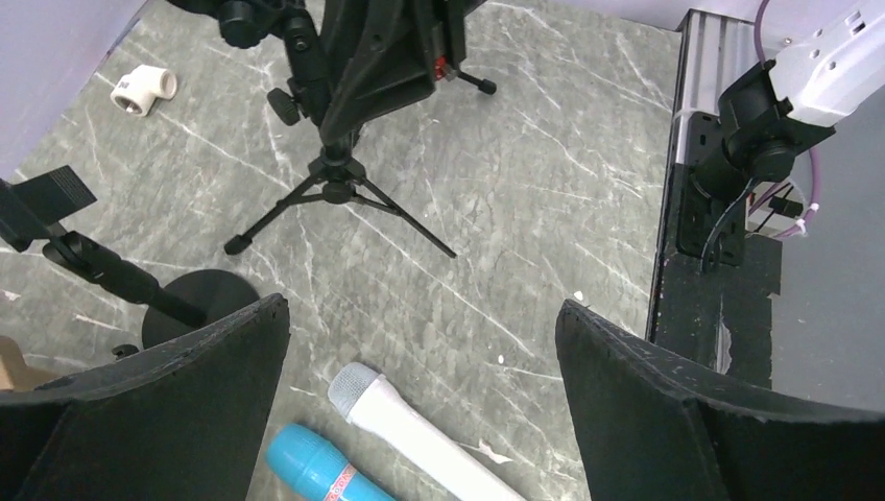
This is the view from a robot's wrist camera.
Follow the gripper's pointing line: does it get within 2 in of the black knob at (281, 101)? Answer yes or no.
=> No.
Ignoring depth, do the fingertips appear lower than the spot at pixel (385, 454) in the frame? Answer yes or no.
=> No.
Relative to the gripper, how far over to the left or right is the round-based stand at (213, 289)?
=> Left: 21.9 cm.
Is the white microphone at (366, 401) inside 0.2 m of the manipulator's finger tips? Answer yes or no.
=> No.
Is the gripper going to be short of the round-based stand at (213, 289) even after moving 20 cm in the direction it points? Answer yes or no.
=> No.
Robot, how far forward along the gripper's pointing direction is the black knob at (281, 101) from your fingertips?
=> 14.7 cm.
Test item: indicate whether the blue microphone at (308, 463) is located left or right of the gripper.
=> Left.
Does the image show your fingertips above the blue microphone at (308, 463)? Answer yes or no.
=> Yes.
